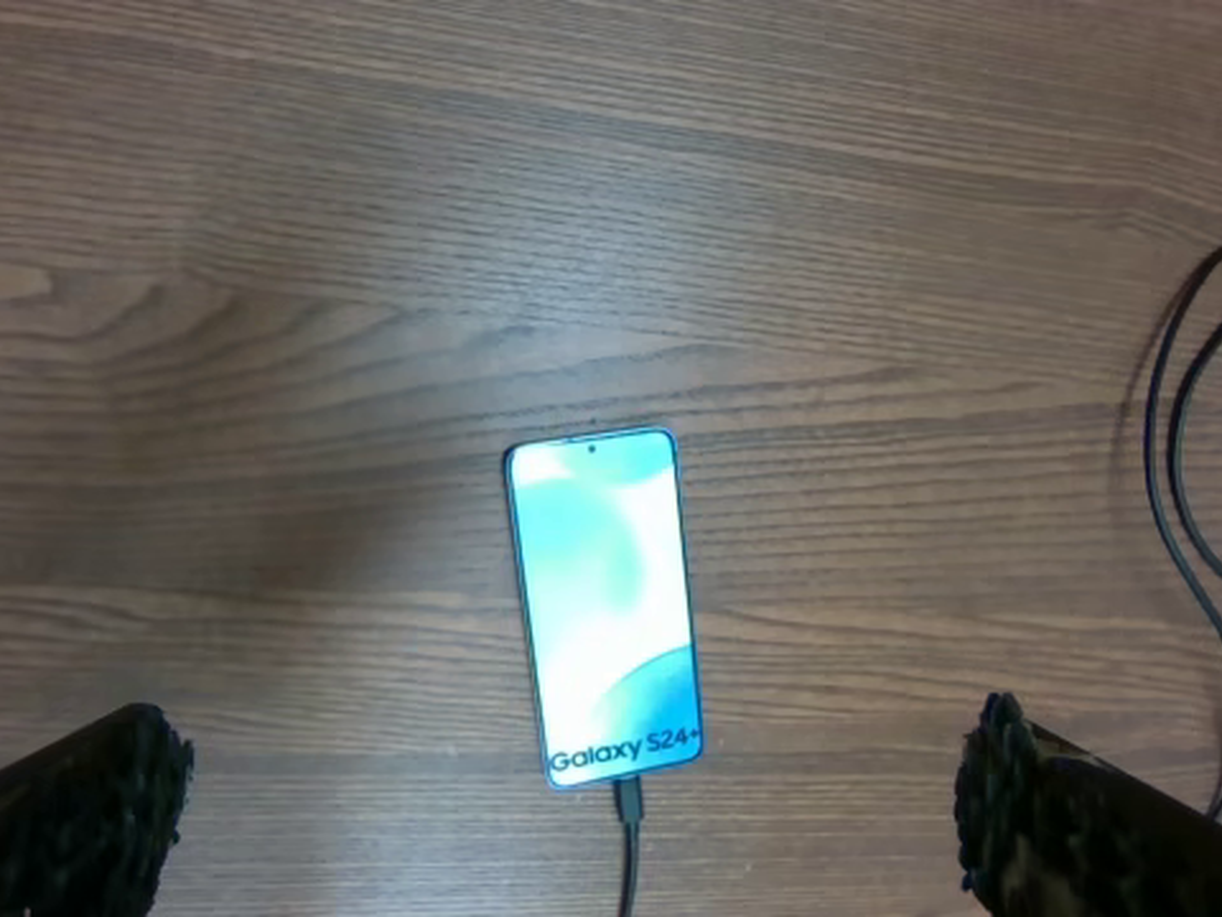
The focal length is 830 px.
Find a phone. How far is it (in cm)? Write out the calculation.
Location: (594, 497)
Edge pixels: (588, 437), (630, 774)
Apparent size = √((630 - 588)² + (774 - 437)²) = 340 px
Physical size ≈ 15.7 cm
Depth = focal length · physical size / apparent size = 830 · 15.7 / 340 = 38.3 cm
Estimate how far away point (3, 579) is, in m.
0.325
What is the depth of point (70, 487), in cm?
32.6
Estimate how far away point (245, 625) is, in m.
0.346
